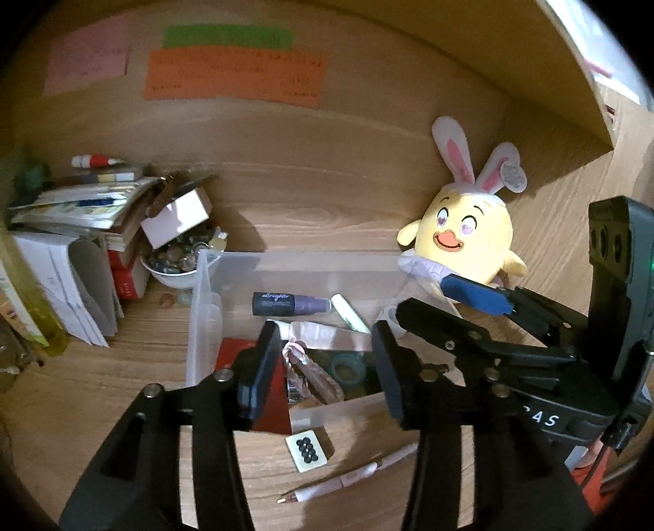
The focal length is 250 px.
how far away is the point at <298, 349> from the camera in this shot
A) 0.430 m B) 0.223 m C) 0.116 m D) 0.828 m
B
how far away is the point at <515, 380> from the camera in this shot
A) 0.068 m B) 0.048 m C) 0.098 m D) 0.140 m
A
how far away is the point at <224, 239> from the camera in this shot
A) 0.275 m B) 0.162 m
A
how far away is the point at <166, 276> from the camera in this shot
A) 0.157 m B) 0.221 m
B
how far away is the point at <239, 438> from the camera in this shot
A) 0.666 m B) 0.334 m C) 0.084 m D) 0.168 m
D
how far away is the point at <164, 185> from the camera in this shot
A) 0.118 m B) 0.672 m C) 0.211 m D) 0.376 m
C
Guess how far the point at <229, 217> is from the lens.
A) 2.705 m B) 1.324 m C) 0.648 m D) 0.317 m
D
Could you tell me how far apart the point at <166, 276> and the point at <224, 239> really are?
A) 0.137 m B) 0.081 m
B
